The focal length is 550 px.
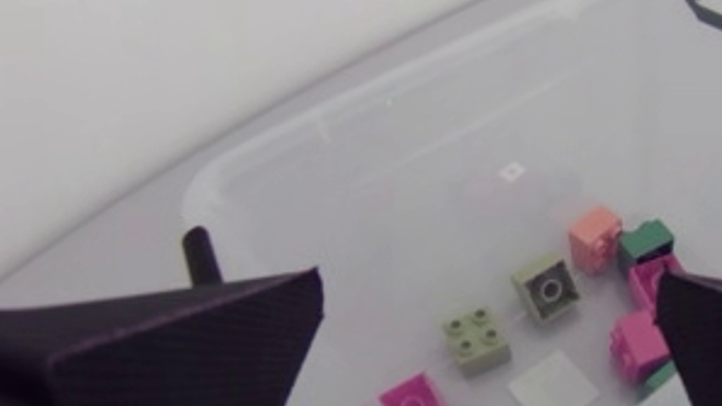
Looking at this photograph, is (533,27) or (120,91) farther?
(120,91)

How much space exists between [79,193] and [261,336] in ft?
1.794

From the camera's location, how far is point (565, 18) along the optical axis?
26.1 cm

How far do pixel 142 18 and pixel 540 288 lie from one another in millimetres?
434

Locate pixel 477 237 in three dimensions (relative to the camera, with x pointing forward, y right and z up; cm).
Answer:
(30.5, 6.5, -2.0)

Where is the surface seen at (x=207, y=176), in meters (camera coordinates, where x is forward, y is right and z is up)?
(0.234, -0.067, 0.010)

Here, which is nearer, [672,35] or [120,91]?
[672,35]

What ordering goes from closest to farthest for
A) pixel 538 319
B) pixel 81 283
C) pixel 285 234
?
1. pixel 285 234
2. pixel 538 319
3. pixel 81 283

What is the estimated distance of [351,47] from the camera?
2.041 feet

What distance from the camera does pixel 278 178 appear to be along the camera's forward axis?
0.244m

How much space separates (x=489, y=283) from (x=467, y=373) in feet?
0.188

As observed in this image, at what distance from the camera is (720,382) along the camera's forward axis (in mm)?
72

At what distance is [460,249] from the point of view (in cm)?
30.4

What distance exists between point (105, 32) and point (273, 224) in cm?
35.4

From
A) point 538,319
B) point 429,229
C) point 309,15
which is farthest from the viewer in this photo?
point 309,15

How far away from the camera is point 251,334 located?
3.39 inches

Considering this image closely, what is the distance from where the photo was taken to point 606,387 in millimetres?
285

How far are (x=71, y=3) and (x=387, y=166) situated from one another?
38.2cm

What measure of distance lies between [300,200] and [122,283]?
1.004ft

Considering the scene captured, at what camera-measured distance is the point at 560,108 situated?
0.931 ft

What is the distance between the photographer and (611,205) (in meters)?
0.366

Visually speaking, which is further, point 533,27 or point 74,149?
point 74,149

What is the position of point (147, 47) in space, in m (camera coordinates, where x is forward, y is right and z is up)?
(0.510, -0.221, 0.146)
